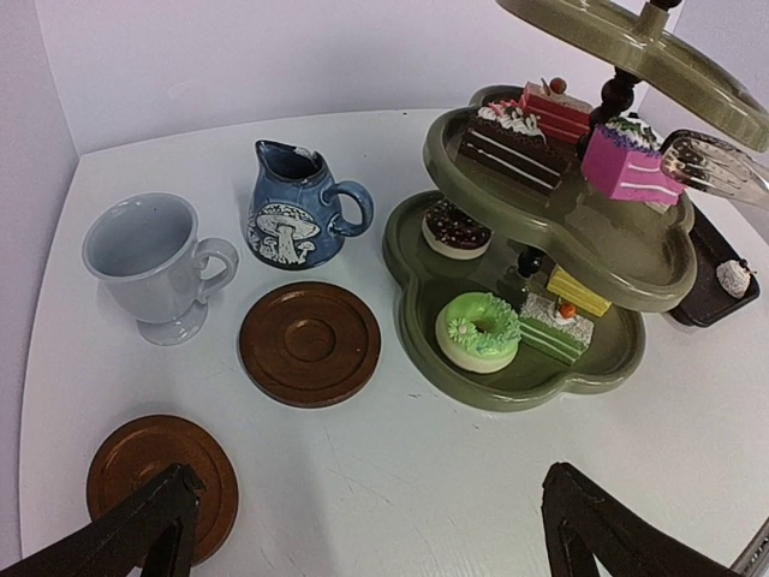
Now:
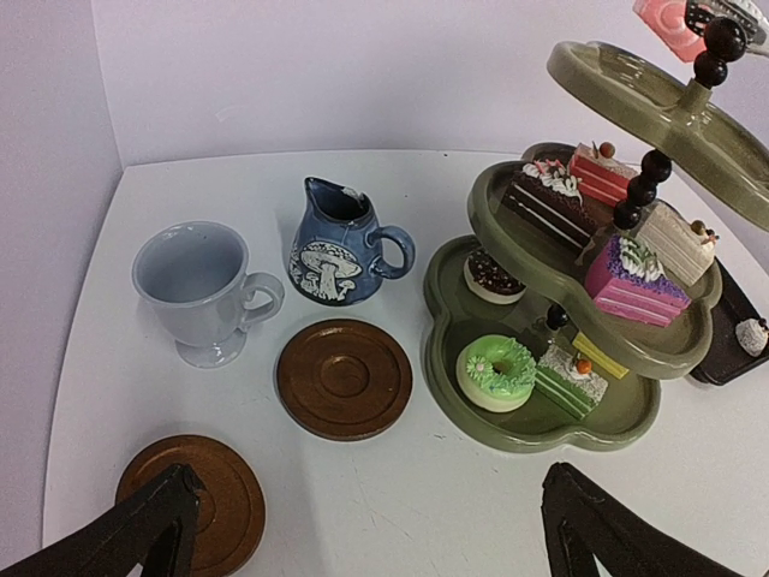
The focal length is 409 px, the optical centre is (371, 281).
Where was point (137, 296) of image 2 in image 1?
[94, 279]
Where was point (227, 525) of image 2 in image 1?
[200, 506]
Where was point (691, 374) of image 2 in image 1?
[674, 316]
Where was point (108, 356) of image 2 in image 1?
[71, 344]
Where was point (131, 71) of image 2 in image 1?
[78, 57]
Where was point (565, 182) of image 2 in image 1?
[525, 121]
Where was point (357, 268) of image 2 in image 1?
[315, 228]
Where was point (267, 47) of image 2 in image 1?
[213, 19]
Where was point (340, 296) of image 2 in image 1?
[301, 259]
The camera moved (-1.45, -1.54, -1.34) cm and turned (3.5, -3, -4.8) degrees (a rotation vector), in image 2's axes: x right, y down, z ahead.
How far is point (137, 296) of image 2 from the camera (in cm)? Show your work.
In image 1: (94, 279)
Lens distortion: too large to triangulate
Depth by eye ≈ 35.9 cm
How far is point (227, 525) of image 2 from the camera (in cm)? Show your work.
In image 1: (200, 506)
Lens distortion: too large to triangulate
Depth by eye ≈ 23.0 cm
